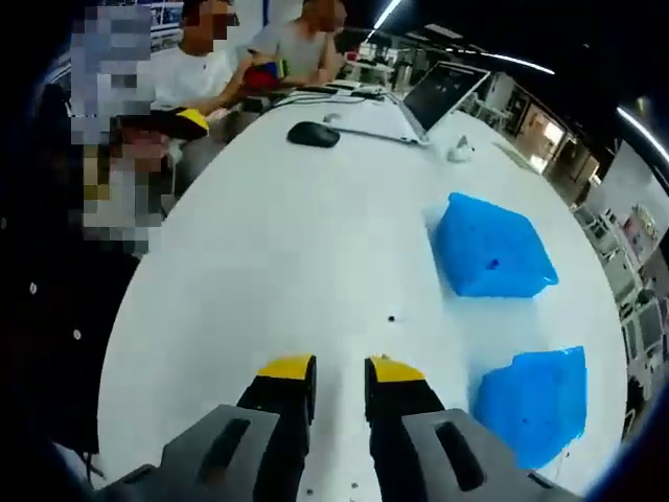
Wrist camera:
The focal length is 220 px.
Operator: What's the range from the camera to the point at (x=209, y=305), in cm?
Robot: Approx. 17.1 cm
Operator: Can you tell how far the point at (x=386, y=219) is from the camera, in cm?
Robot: Approx. 26.8 cm
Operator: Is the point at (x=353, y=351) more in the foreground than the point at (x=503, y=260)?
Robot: Yes
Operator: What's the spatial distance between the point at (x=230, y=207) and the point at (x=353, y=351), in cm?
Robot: Approx. 21.5 cm
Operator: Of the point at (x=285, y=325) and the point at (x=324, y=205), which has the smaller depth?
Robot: The point at (x=285, y=325)
